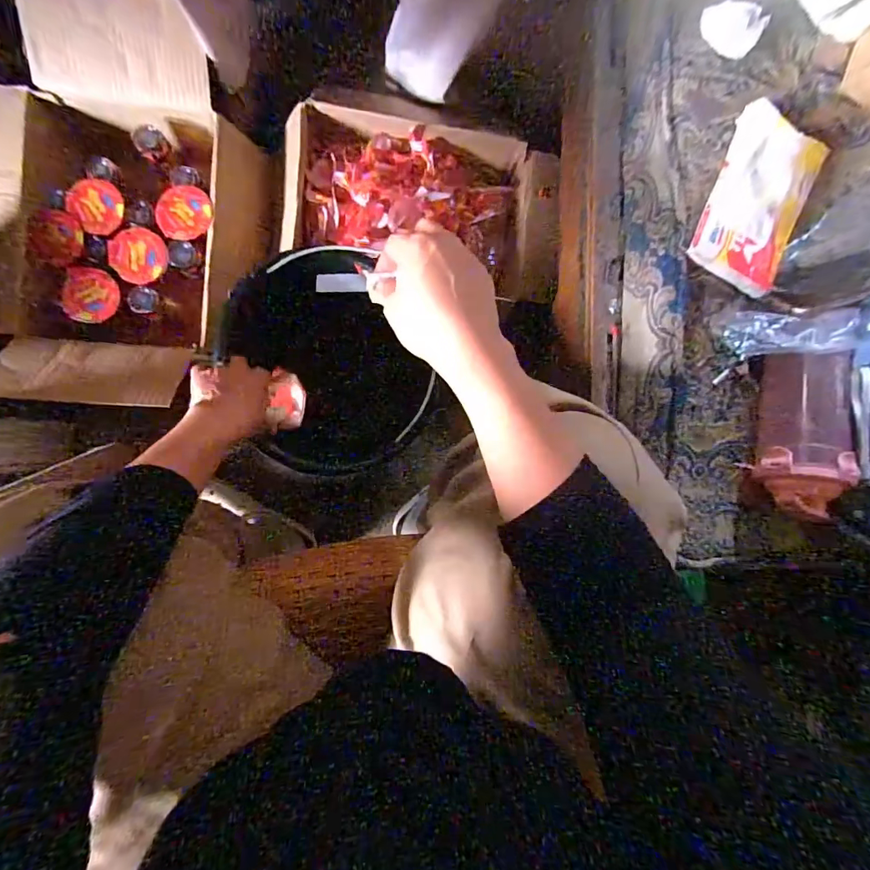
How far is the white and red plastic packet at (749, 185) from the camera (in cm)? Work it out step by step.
Opposite edges: (788, 120), (721, 281)
Real size: about 18.0 cm
Size in the image = sqrt((788 - 721)^2 + (281 - 120)^2) = 174 px
Focal length: about 470 px
Distance = focal length * real size / size in the image = 470 * 18.0 / 174 = 48.6 cm
